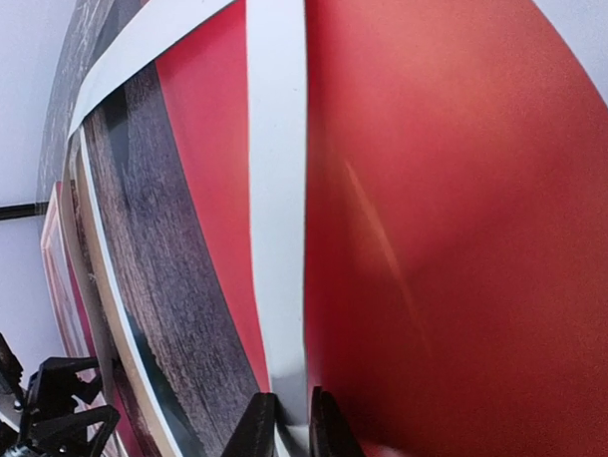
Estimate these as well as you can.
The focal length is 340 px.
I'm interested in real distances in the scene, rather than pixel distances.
- distance from the point at (155,375) to the point at (134,306): 4.8 centimeters
- the point at (316,26) depth value: 8.3 centimeters
- the point at (40,326) distance from lens: 70.1 centimeters
- depth at the point at (71,432): 19.8 centimeters
- 3D dist the point at (71,432) to the point at (316,26): 31.6 centimeters
